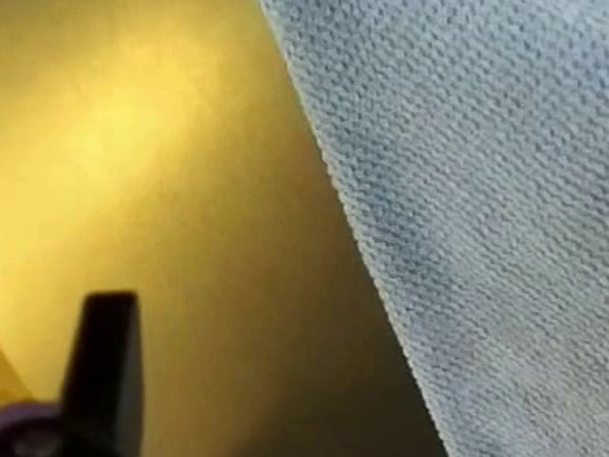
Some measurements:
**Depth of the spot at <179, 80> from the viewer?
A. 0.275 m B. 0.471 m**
B.

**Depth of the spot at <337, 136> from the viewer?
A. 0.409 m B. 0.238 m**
A.

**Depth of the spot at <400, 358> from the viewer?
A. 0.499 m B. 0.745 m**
A.

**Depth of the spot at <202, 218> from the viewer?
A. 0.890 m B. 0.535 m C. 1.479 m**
B.

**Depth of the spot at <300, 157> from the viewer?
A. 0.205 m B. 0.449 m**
B.

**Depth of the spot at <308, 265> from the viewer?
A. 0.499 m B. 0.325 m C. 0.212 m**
A.

